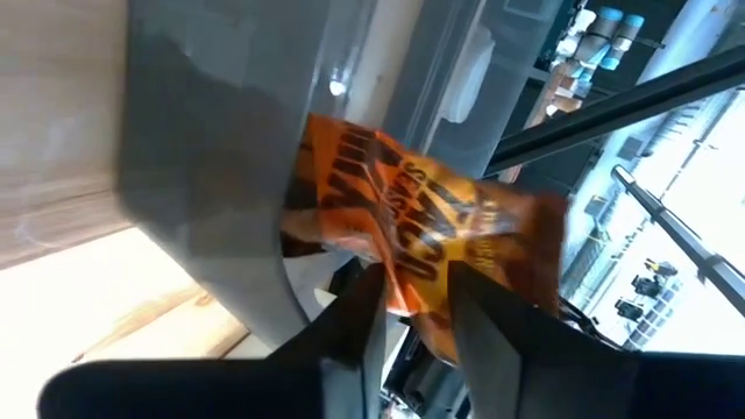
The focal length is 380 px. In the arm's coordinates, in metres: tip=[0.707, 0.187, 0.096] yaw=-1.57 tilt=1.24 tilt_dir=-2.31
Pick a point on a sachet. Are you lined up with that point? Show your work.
Sachet: at (431, 251)
Where the gripper would land if lowered straight down: (190, 178)
Error right in the image: about 0.004 m
Error up in the image: about 0.011 m (measured in the arm's xy plane; from this camera angle, the point appears below the landing spot)
Image right, in the arm's axes = (cos(yaw), sin(yaw)) = (cos(-1.57), sin(-1.57)) = (0.001, -1.000)
Image up, in the arm's axes = (-sin(yaw), cos(yaw)) = (1.000, 0.001)
Move = error right * image right + error up * image up = 0.004 * (0.001, -1.000) + 0.011 * (1.000, 0.001) = (0.011, -0.004) m
New position = tip + move = (0.707, 0.187) + (0.011, -0.004) = (0.718, 0.183) m
Length of the move = sqrt(0.011^2 + (-0.004)^2) = 0.012 m
Lined up (within 0.02 m)? 0.012 < 0.02, so yes
